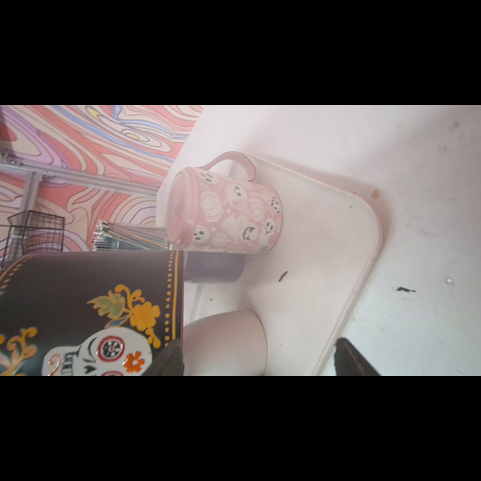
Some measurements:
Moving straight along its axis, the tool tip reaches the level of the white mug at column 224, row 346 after 104mm.
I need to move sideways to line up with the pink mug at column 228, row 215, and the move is 25mm left.
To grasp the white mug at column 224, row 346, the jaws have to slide left.
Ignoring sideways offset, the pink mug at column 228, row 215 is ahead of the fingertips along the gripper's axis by 146mm.
